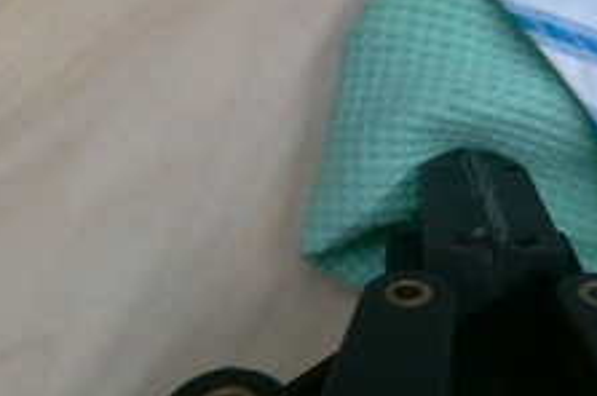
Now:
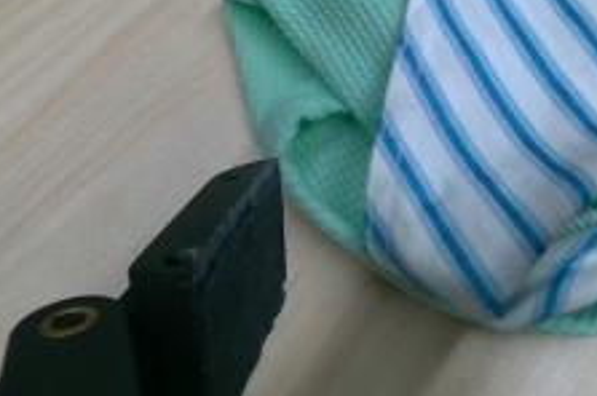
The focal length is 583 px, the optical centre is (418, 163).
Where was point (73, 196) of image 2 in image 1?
[22, 140]
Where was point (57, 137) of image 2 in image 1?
[1, 62]
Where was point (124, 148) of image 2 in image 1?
[88, 78]
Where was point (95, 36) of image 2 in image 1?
out of view
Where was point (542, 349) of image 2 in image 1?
out of view
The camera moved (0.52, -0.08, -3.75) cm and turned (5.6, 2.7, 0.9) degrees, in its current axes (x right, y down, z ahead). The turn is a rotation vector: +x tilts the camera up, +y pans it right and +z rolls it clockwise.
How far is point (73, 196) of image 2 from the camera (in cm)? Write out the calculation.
Same point in image 1: (22, 140)
Lens distortion: small
Without the rotation = (22, 140) rotated by (-5.6, -2.7, -0.9) degrees = (-20, 204)
Shift in x = -20 − 73 = -93 px
Pixels from centre = -20 − 418 = -438 px
Depth = (focal length × move right − pixels from centre × move ahead) / shift = (583 × 0.52 − (-438) × (-3.75)) / (-93) = (303.16 − 1642.5) / (-93) = -1339.34 / (-93) = 14.4 cm
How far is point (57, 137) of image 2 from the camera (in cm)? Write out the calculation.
Same point in image 1: (1, 62)
Lens distortion: small
Without the rotation = (1, 62) rotated by (-5.6, -2.7, -0.9) degrees = (-38, 124)
Shift in x = -38 − 57 = -95 px
Pixels from centre = -38 − 418 = -456 px
Depth = (focal length × move right − pixels from centre × move ahead) / shift = (583 × 0.52 − (-456) × (-3.75)) / (-95) = (303.16 − 1710) / (-95) = -1406.84 / (-95) = 14.8 cm
